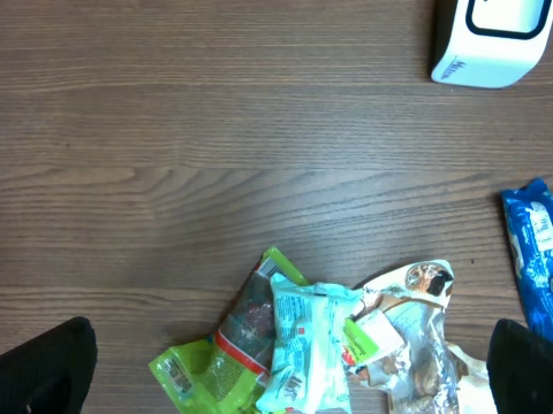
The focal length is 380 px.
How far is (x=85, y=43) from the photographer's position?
0.40 m

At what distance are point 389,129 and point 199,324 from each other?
0.933ft

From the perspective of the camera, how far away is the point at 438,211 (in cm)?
38.8

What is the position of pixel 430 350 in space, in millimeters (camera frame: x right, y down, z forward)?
(142, 132, 339)

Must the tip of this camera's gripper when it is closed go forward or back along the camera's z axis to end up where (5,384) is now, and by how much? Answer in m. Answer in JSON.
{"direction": "back", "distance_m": 0.028}

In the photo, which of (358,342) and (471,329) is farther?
(471,329)

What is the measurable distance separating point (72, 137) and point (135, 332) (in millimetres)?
214

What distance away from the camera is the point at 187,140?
15.58 inches

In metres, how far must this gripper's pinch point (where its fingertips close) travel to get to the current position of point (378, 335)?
0.29

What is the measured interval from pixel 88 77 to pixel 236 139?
0.564ft

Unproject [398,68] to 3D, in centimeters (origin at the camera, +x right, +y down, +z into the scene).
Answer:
(13.1, -14.9, 39.8)

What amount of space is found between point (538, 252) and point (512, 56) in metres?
0.19

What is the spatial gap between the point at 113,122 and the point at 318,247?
252mm

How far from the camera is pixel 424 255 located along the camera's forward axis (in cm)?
38.6

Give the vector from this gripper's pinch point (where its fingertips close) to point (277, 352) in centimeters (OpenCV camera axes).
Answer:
(-0.1, 9.4, 23.4)

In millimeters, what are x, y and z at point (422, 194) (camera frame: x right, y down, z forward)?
(154, -13, 390)

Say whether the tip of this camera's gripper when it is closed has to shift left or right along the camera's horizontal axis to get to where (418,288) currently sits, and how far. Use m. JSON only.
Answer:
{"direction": "right", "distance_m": 0.134}

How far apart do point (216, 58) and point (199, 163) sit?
11.5cm

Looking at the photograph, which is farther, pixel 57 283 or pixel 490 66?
pixel 57 283

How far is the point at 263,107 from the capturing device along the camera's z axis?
397mm

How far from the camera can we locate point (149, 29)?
403 mm

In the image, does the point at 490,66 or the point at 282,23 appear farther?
the point at 282,23

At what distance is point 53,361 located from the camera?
79mm

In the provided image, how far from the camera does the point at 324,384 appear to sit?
31.5cm

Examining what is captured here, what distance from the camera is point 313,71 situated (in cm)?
39.9
